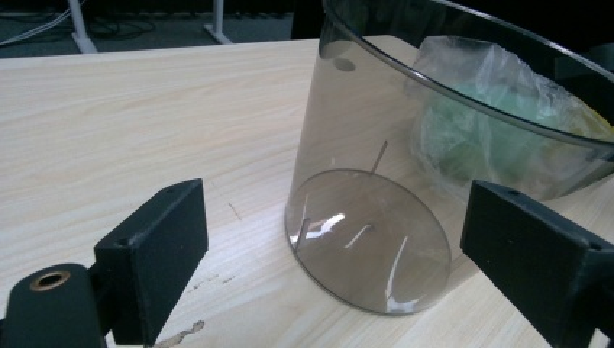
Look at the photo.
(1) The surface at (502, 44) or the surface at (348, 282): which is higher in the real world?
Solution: the surface at (502, 44)
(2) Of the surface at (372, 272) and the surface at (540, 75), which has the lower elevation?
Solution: the surface at (372, 272)
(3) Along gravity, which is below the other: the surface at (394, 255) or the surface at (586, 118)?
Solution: the surface at (394, 255)
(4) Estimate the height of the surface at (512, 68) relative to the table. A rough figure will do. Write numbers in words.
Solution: fourteen centimetres
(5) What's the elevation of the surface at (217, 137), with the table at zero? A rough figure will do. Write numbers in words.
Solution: zero centimetres
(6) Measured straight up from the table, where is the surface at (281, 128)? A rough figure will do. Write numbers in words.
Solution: zero centimetres
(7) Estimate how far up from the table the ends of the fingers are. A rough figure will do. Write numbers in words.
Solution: twelve centimetres
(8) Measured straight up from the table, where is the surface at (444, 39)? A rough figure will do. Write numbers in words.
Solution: fourteen centimetres
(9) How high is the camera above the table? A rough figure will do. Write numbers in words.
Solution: twenty centimetres
